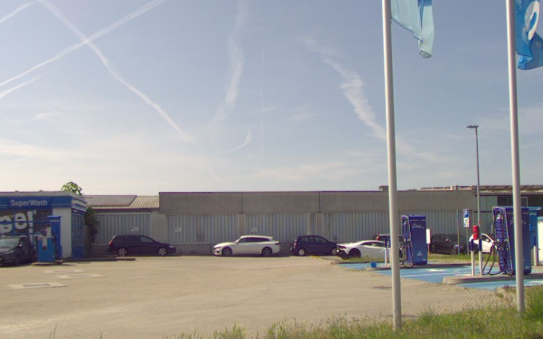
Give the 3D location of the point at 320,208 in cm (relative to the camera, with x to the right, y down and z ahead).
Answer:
(368, 291, 4239)

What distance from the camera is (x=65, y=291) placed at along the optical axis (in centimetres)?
1525

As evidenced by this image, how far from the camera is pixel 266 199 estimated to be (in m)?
41.7

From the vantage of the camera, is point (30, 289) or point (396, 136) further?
point (30, 289)

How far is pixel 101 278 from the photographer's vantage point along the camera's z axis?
763 inches

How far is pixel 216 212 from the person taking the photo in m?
41.1

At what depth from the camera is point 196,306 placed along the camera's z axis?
1211 centimetres

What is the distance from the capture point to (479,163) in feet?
87.0

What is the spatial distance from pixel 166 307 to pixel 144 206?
97.7ft

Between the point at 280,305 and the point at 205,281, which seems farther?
the point at 205,281

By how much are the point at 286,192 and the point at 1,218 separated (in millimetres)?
20164

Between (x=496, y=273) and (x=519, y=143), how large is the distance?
11552mm

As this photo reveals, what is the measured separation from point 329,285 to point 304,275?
4451 mm

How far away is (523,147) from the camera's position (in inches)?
336

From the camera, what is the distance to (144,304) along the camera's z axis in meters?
12.4

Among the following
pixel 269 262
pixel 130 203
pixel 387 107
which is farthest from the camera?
pixel 130 203

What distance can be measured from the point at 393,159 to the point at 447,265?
775 inches

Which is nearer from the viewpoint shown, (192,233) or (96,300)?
(96,300)

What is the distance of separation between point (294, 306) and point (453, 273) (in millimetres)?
11567

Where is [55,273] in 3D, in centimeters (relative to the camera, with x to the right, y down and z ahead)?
(-881, 406, 2176)

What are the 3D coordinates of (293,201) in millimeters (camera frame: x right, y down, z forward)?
(1617, 2358, 42069)

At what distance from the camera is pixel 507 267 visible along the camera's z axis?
743 inches

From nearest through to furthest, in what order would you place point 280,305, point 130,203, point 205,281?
1. point 280,305
2. point 205,281
3. point 130,203
